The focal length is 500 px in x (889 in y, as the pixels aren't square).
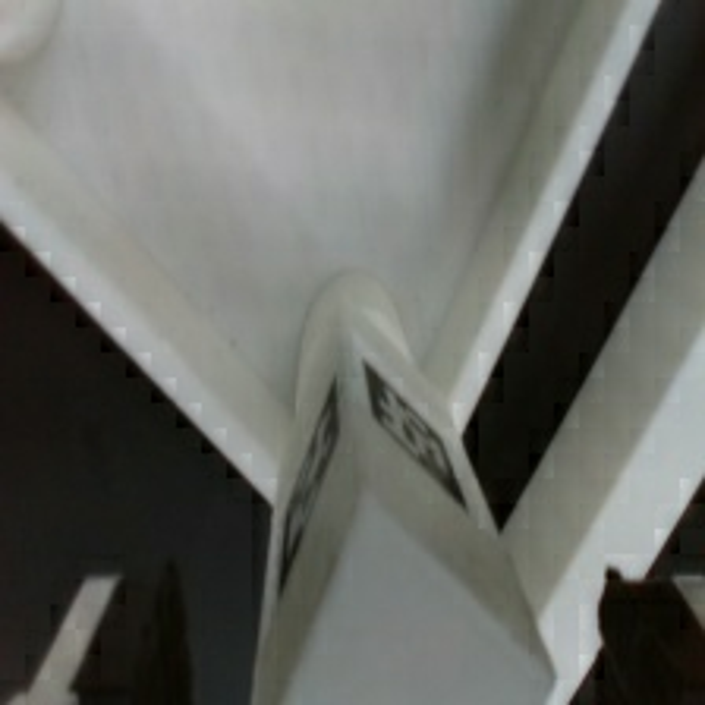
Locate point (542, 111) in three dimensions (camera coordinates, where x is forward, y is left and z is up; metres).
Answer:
(0.144, -0.054, 0.038)

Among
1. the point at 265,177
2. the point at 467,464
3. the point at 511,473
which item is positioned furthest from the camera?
the point at 511,473

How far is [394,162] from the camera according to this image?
150 millimetres

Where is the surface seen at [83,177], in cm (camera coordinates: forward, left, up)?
(14.4, 7.9, 2.7)

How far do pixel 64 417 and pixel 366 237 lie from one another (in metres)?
0.099

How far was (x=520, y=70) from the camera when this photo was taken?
148 mm

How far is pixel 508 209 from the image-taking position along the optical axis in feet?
0.467

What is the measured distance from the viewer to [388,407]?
0.091 meters

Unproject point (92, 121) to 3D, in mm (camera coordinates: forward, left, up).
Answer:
(141, 75, 36)

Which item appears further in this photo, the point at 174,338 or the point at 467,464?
the point at 174,338

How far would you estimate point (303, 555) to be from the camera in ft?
0.254

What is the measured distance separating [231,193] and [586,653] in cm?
13.0

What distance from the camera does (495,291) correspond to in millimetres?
131

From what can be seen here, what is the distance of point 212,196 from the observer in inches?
5.80

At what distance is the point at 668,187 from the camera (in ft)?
0.516

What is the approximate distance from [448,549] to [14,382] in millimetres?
146

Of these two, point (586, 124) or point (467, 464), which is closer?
point (467, 464)

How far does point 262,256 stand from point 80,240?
0.048 meters

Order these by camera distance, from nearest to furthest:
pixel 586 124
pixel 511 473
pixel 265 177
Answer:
pixel 586 124 < pixel 265 177 < pixel 511 473

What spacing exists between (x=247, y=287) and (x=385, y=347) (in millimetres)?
53

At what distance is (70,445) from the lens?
158mm

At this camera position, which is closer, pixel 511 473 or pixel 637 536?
pixel 637 536

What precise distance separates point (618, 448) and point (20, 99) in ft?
0.583
